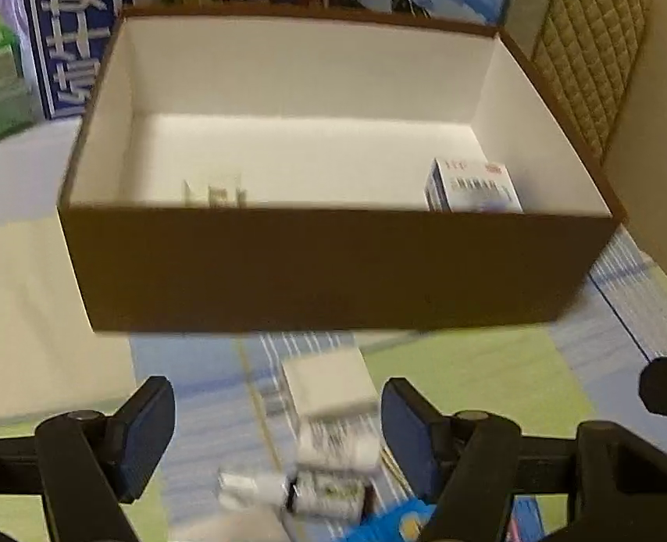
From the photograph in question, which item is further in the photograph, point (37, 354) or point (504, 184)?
point (504, 184)

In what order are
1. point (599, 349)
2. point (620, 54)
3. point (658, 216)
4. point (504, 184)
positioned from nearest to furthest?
point (599, 349) → point (504, 184) → point (620, 54) → point (658, 216)

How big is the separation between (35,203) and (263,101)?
225 millimetres

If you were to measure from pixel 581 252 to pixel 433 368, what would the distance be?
0.126m

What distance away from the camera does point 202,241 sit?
308 mm

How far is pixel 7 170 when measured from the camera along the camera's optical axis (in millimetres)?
447

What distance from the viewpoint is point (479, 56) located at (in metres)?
0.508

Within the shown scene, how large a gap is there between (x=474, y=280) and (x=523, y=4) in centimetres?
31.1

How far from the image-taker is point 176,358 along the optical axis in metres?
0.365

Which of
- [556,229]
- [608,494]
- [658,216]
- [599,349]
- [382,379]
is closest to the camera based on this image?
[608,494]

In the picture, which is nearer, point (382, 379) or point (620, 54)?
point (382, 379)

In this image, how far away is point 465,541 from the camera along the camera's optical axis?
6.6cm

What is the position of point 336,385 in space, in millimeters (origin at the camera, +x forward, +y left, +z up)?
(344, -2, -68)

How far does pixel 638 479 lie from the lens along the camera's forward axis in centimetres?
8.1

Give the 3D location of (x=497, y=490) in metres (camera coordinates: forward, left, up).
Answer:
(0.078, -0.024, -0.032)

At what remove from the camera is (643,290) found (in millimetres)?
465

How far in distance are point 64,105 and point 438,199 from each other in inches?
13.77

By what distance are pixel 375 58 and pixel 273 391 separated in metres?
0.309

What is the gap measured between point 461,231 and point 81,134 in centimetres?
23.3

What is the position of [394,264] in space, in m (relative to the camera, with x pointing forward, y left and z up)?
(0.343, -0.036, 0.004)

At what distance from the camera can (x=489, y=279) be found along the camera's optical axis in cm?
36.8

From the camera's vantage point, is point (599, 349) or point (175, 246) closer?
point (175, 246)

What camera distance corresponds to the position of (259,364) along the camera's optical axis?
373mm
